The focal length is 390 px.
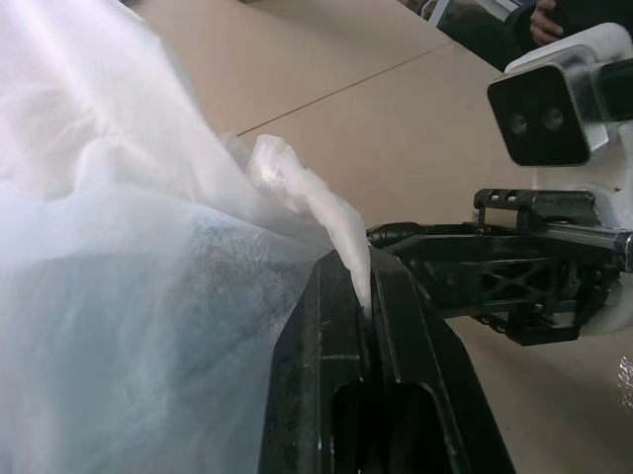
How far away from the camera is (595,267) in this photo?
0.416ft

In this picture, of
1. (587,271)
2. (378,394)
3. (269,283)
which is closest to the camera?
(378,394)

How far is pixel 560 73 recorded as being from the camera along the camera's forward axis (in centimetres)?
12.3

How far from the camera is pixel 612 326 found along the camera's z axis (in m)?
0.135

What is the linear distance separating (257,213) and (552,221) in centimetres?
10.6

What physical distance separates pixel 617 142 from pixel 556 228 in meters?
0.033

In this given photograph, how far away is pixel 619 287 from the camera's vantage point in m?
0.129

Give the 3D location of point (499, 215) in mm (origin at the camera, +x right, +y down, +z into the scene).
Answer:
(69, -8, 147)

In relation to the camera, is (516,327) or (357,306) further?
(516,327)

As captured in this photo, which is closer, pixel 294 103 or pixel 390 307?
pixel 390 307

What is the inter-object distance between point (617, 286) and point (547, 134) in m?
0.056

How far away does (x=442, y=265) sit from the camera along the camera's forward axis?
0.368 ft

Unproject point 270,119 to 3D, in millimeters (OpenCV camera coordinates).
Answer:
(-34, -86, 285)

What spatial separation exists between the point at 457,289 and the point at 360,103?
10.75 inches

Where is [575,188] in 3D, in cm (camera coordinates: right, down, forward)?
(9.5, -1.8, 14.2)

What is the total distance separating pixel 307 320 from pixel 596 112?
12.1cm

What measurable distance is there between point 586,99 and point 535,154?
0.024m

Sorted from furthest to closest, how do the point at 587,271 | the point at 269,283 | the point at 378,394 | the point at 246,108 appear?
the point at 246,108 → the point at 587,271 → the point at 269,283 → the point at 378,394

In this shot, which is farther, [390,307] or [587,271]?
[587,271]

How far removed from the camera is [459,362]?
60 millimetres

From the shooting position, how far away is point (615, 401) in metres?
0.237

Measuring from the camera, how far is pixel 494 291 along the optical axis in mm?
120

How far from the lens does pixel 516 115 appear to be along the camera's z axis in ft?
0.462
